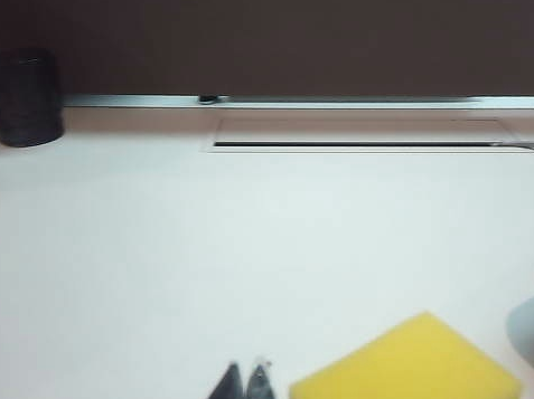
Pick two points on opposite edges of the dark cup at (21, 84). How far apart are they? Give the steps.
Real span: about 10.6 cm
Edge pixels: (15, 49), (33, 145)
Apparent span = sqrt((33 - 15)^2 + (145 - 49)^2) = 98 px
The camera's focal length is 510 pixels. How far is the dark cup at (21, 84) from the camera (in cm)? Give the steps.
Distance = focal length * real span / apparent span = 510 * 10.6 / 98 = 55.2 cm
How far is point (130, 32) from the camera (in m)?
0.649
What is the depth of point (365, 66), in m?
0.679
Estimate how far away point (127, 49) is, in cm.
66.0
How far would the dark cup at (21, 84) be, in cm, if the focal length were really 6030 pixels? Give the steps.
Distance = focal length * real span / apparent span = 6030 * 10.6 / 98 = 652.2 cm
